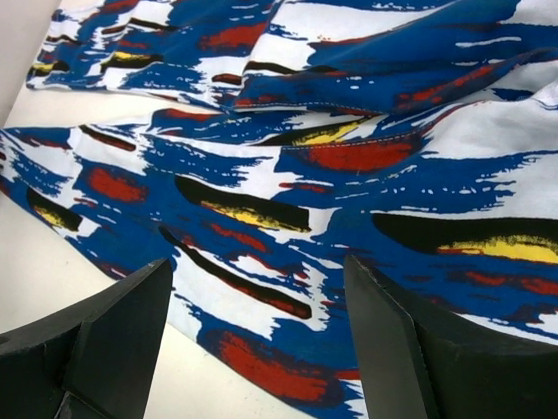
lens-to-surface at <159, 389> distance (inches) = 12.4
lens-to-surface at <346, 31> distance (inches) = 12.4
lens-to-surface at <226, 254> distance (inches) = 12.5
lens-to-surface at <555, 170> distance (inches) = 8.0
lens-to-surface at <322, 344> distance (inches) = 9.9
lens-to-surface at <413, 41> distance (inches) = 9.9
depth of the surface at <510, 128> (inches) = 7.9
